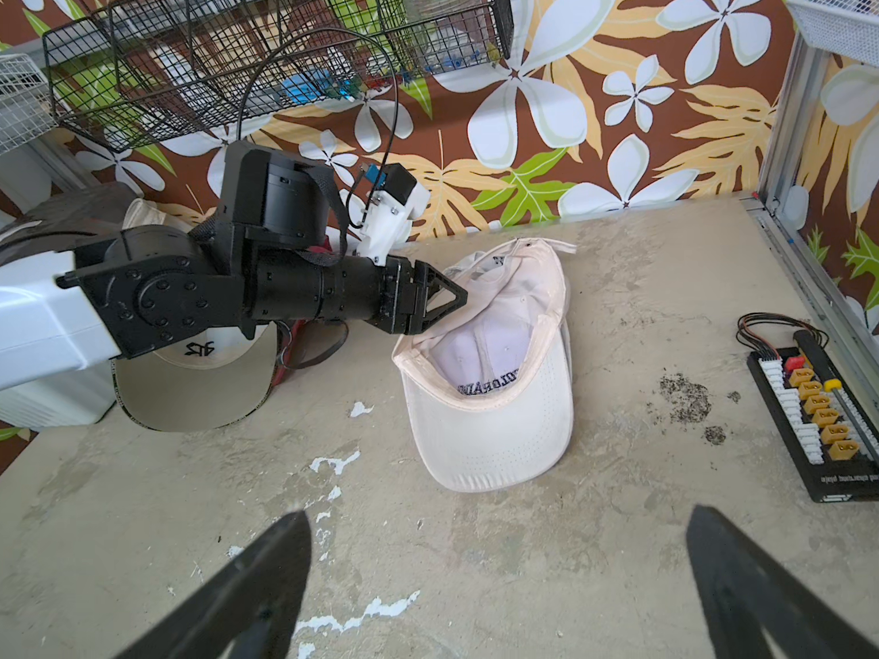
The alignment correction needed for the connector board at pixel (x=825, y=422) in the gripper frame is 11.4 inches to the right and 5.8 inches down.
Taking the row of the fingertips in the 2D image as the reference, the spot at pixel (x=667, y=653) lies below it.
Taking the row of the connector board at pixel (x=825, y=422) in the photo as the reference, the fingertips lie below it.
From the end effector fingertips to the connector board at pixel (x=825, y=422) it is 15.2 inches.
